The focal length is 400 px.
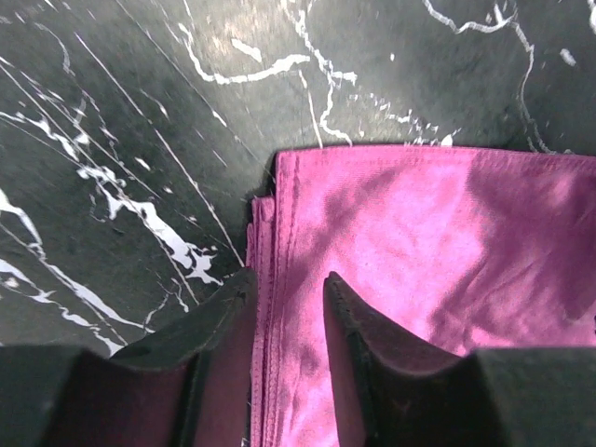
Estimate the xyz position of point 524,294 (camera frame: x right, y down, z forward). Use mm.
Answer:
(115, 36, 204)

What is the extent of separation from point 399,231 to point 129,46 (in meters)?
0.121

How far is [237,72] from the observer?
0.446ft

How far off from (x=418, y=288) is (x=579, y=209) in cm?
9.4

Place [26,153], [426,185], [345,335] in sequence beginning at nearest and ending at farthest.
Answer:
[345,335] → [26,153] → [426,185]

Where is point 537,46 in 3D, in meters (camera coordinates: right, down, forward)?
(0.100, -0.074, 0.168)

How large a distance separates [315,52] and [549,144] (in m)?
0.121

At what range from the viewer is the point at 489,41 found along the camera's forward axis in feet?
0.527

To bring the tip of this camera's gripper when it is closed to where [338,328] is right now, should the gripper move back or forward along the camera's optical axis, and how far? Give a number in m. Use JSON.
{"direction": "back", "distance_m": 0.056}

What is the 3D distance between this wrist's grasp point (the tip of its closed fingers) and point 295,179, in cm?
3.6

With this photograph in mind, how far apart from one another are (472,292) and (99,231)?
165 mm

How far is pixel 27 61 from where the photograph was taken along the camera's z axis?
117mm

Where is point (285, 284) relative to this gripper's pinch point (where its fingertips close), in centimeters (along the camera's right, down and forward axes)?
(-0.1, 0.5, 1.2)

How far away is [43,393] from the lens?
0.102 feet

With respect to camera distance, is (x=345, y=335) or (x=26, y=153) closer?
(x=345, y=335)

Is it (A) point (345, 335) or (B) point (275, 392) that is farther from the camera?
(B) point (275, 392)

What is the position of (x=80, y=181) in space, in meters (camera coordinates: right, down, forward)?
(-0.071, -0.014, 0.131)

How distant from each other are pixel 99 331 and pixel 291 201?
0.086 meters

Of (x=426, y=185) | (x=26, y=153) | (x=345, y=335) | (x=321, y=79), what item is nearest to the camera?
(x=345, y=335)

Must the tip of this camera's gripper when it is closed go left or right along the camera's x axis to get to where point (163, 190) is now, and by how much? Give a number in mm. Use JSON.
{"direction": "left", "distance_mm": 43}

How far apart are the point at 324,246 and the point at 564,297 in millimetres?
144

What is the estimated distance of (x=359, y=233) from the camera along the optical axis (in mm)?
165

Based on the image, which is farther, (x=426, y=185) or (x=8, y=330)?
(x=426, y=185)

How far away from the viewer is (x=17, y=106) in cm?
12.0

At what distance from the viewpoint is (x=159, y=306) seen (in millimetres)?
152

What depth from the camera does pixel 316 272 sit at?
0.164m

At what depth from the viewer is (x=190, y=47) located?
129 mm
